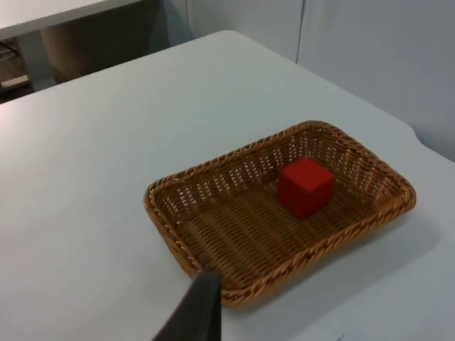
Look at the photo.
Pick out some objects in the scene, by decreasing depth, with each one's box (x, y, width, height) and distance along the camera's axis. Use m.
- brown wicker basket: [144, 121, 272, 186], 0.545 m
- red cube: [277, 158, 59, 61], 0.509 m

